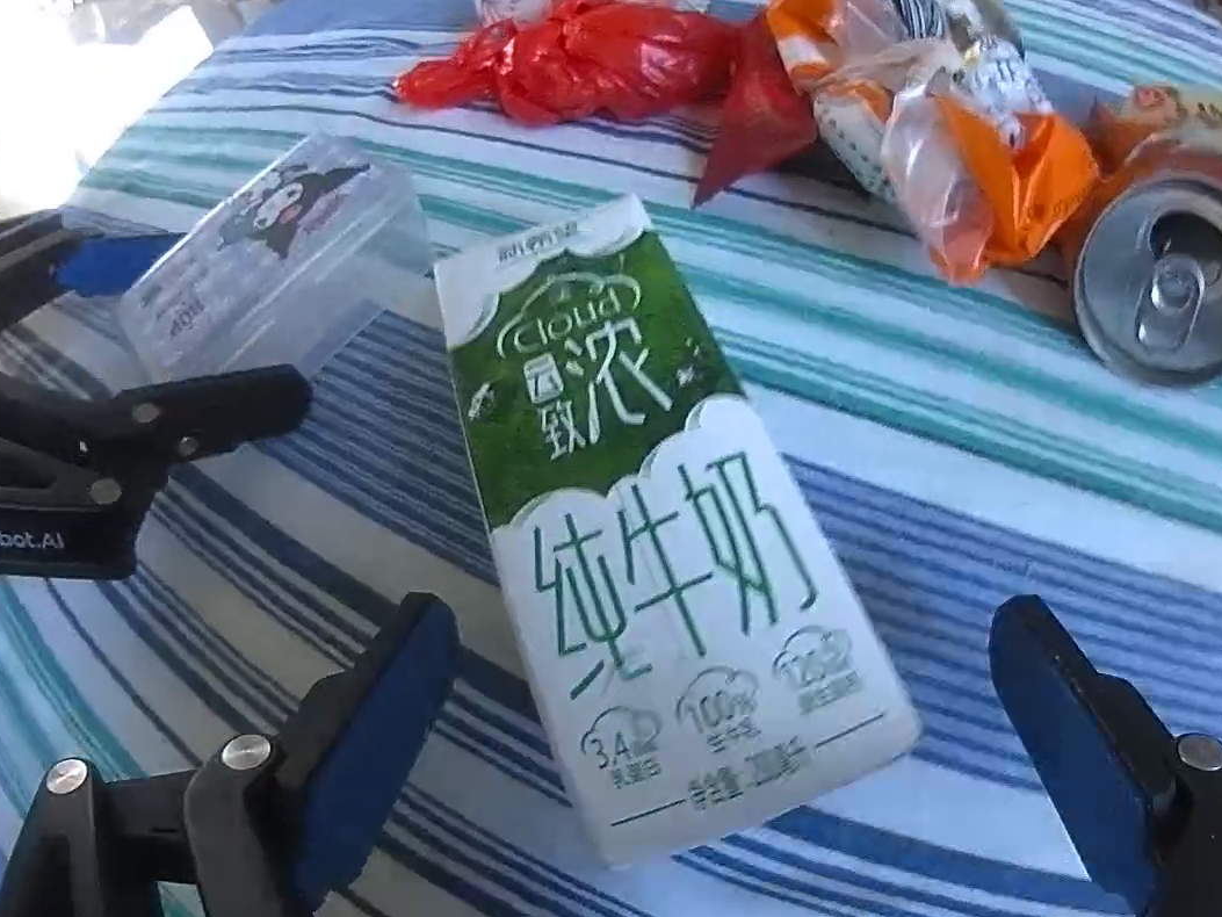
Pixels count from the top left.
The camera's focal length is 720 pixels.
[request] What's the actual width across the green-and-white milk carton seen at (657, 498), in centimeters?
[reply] It's about 4.7 cm across.
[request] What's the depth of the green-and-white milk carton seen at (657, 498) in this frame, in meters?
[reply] 0.108 m from the camera.
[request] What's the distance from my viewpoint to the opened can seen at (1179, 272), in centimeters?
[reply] Roughly 14.1 cm from the viewpoint.
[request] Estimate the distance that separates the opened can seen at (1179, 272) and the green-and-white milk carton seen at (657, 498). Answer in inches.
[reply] Roughly 5.1 in in a straight line.
